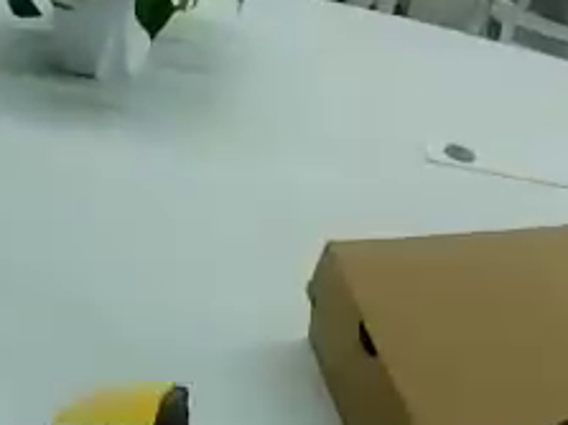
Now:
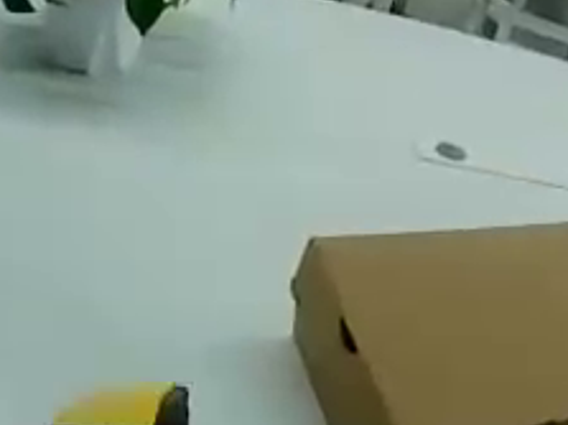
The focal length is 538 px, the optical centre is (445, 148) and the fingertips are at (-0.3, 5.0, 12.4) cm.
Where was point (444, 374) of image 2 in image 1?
[462, 376]
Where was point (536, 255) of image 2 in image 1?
[548, 257]
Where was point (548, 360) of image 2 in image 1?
[563, 360]
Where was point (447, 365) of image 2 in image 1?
[465, 367]
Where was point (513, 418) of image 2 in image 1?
[531, 419]
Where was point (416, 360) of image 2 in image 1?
[434, 362]
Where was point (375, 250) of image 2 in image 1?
[390, 254]
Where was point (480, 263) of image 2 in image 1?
[493, 265]
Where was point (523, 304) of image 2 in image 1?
[537, 305]
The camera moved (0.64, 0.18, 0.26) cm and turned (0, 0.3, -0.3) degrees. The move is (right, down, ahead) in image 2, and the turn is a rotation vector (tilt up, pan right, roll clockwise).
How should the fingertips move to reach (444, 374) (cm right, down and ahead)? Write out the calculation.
In image 1: (462, 376)
Lens distortion: noticeable, but triangulation still works here
Corrected for the turn = (462, 376) rotated by (0, -0.3, 0.3) degrees = (458, 376)
Parallax in x = 458 - 444 = 14 px
Pixels from centre = 458 - 445 = 13 px
Depth = (focal length * move right - pixels from centre * move ahead) / parallax = (538 * 0.64 - 13 * 0.26) / 14 = (344.32 - 3.38) / 14 = 340.94 / 14 = 24.4 cm
Right of the camera ≈ 0.0 cm
Down from the camera ≈ 10.9 cm
Offset = (right, down, depth) - fingertips = (0.0, 10.9, 24.4) - (-0.3, 5.0, 12.4) = (0.3, 5.9, 12.0) cm
Would closing now pinch that exact spot? no
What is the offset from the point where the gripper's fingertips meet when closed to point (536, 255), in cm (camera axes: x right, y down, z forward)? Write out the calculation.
In image 1: (548, 257)
Lens distortion: small
Corrected for the turn = (548, 257) rotated by (0, -0.3, 0.3) degrees = (545, 257)
Parallax in x = 545 - 536 = 9 px, too small to triangulate
Depth ≈ 36.0 cm
Right of the camera ≈ 6.2 cm
Down from the camera ≈ 7.3 cm
Offset = (right, down, depth) - fingertips = (6.2, 7.3, 36.0) - (-0.3, 5.0, 12.4) = (6.5, 2.3, 23.6) cm
Would closing now pinch that exact spot? no
